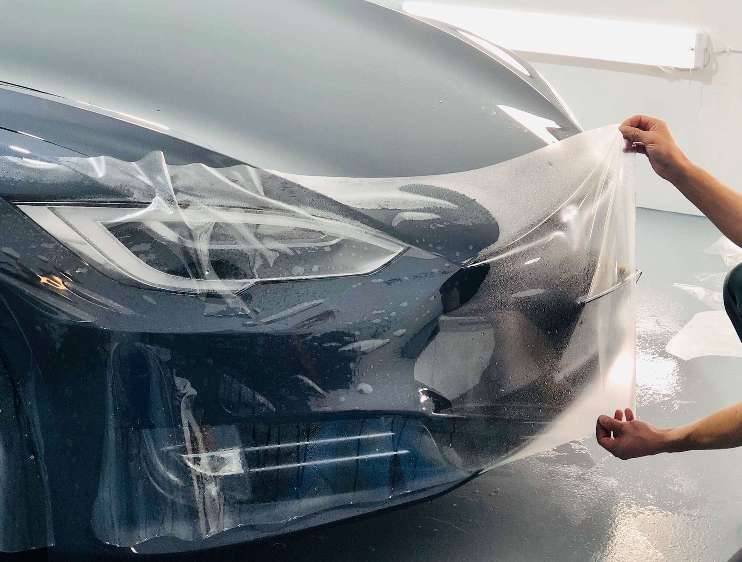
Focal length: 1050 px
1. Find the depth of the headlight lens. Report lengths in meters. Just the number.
1.66
